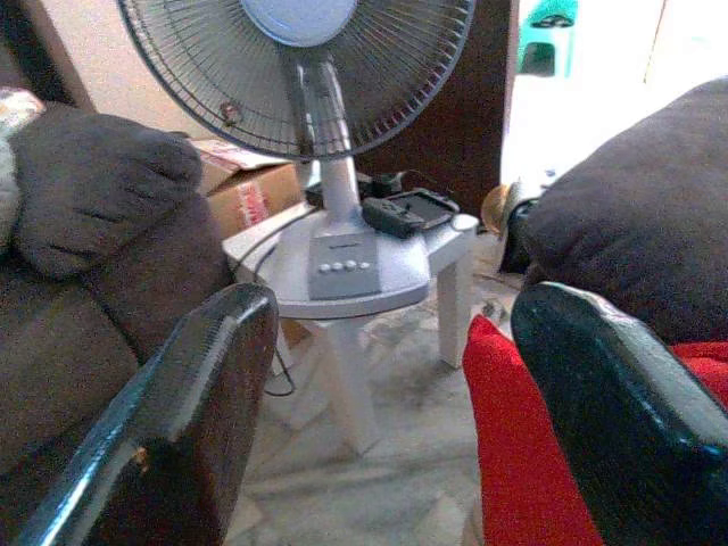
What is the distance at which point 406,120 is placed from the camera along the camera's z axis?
52.4 cm

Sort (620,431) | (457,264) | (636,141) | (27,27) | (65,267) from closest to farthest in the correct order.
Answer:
(620,431) → (636,141) → (65,267) → (457,264) → (27,27)

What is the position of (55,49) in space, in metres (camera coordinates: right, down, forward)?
(-0.739, -0.524, 1.089)

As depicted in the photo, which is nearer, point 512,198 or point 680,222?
point 680,222

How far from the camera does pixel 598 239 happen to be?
38.6 centimetres

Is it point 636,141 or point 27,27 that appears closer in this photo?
point 636,141

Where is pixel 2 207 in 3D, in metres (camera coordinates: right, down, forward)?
(-0.505, -0.087, 0.636)

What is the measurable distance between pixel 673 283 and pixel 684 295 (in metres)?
0.01

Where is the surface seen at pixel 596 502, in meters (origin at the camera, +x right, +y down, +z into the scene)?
(0.036, 0.037, 0.073)

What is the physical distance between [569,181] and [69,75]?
4.002 ft

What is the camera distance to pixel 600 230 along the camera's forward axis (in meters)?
0.39

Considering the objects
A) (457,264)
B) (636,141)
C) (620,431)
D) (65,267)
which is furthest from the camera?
(457,264)

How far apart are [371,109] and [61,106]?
0.75 m

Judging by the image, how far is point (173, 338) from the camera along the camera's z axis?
0.07 metres

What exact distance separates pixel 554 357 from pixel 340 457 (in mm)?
846

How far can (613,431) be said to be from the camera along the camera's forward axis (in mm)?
67

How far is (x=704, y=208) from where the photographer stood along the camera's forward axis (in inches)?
14.27

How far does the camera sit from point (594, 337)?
0.240 feet

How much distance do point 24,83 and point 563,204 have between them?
1.15 m

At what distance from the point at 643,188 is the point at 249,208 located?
711 millimetres

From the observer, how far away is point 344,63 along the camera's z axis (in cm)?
48.1

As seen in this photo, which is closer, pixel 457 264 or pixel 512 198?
pixel 457 264

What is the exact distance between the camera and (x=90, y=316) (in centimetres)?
68.5
